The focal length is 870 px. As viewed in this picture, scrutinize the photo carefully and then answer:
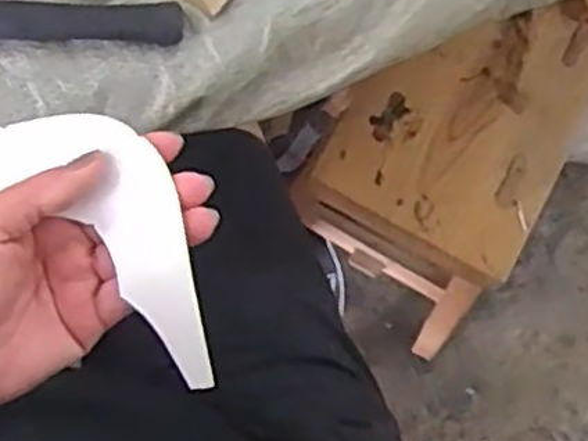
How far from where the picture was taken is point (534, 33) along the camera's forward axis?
32.40 inches

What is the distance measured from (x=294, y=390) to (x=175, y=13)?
24.1 cm

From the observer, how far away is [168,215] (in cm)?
35.6

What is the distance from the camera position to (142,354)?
0.56 meters

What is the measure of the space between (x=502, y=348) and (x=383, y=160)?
51.6 centimetres

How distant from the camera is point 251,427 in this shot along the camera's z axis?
1.687ft

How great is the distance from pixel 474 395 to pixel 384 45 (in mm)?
759

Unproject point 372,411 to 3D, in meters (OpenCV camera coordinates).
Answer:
(0.050, 0.122, 0.566)

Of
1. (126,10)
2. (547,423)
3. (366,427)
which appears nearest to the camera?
(126,10)

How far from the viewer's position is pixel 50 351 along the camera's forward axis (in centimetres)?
37.7

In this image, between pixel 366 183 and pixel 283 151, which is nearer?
pixel 366 183

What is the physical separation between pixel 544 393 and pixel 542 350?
2.26 inches

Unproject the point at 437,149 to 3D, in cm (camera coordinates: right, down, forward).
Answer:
(12.7, -6.3, 78.1)

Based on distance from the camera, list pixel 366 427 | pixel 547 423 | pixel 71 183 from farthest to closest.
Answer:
pixel 547 423 → pixel 366 427 → pixel 71 183

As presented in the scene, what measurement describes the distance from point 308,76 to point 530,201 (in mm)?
335

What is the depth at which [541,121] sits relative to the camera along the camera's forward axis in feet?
2.63

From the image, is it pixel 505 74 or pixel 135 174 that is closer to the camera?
pixel 135 174

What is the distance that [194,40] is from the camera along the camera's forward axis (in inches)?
19.41

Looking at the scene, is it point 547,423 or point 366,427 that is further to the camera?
point 547,423

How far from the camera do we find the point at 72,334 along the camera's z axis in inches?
15.17

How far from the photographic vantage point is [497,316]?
120.3cm

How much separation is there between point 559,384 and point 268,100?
2.669 ft

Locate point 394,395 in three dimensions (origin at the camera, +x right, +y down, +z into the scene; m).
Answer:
(0.134, 0.234, 1.180)
